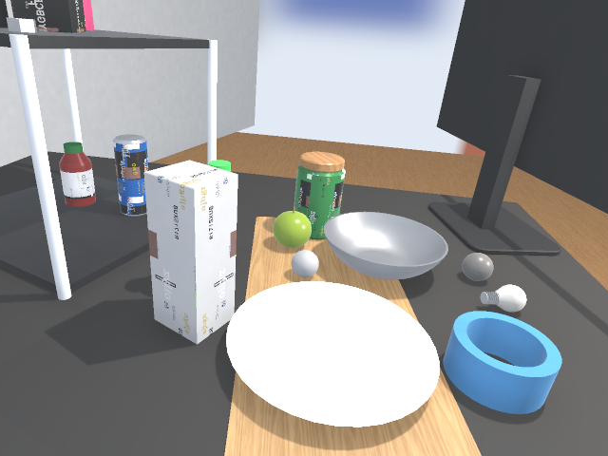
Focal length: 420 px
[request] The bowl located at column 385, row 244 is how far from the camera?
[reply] 71.3 cm.
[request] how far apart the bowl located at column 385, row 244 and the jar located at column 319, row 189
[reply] 14.6 cm.
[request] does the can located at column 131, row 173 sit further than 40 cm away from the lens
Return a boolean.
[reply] True
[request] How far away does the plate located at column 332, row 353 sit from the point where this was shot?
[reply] 46.5 cm.
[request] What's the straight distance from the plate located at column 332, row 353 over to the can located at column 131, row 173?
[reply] 44.8 cm.
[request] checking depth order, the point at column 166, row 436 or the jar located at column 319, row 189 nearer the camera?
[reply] The point at column 166, row 436.
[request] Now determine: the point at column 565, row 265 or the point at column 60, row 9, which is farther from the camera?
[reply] The point at column 565, row 265.
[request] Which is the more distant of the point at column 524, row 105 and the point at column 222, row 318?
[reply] The point at column 524, row 105.
